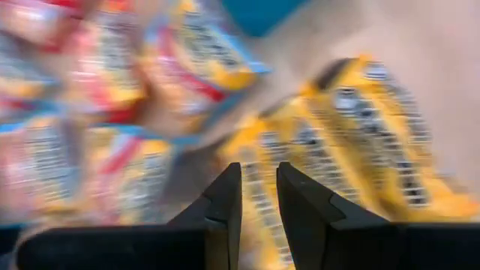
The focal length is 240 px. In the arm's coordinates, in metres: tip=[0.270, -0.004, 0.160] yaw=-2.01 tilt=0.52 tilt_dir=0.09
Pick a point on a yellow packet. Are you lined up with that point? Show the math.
Yellow packet: at (259, 199)
Where the gripper would land: (291, 165)
Gap right in the picture ≈ -0.014 m
Gap up in the picture ≈ -0.020 m
Picture right, in the arm's axes = (cos(yaw), sin(yaw)) = (cos(-2.01), sin(-2.01)) = (-0.425, -0.905)
Picture up, in the arm's axes = (-sin(yaw), cos(yaw)) = (0.905, -0.425)
Move = gap right × picture right + gap up × picture up = -0.014 × (-0.425, -0.905) + (-0.020) × (0.905, -0.425) = (-0.012, 0.021) m
Goal = tip + move = (0.270, -0.004) + (-0.012, 0.021) = (0.258, 0.017) m
Distance to move = √((-0.012)² + 0.021²) = 0.024 m
Lined up (within 0.02 m)? 0.024 ≥ 0.02, so no
